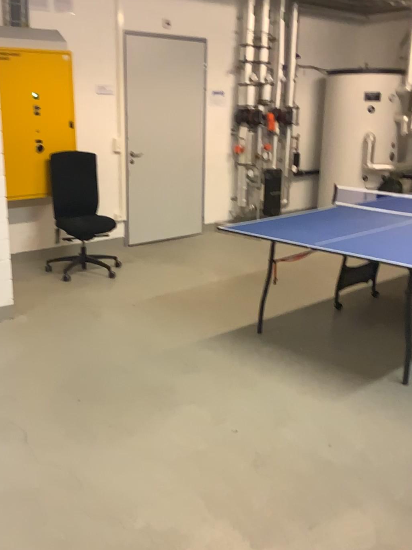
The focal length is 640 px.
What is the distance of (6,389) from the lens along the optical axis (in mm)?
3504

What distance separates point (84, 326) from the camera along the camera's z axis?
4.52 meters

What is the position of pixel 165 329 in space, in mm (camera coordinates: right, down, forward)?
(-283, 384, 4515)

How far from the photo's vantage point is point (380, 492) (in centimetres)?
266

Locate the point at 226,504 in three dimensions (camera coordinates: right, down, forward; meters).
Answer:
(0.08, 0.92, 2.56)

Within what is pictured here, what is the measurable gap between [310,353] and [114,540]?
214 centimetres

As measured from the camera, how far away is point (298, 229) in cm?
415

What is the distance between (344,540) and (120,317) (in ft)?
8.87

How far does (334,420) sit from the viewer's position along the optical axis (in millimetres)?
3267

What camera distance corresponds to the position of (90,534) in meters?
2.36

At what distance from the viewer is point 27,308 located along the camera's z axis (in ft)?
15.8

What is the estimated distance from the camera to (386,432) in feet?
10.3

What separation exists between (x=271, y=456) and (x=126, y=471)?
66 cm

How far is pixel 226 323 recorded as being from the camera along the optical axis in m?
4.66

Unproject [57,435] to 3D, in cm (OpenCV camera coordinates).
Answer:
(-71, 76, 305)
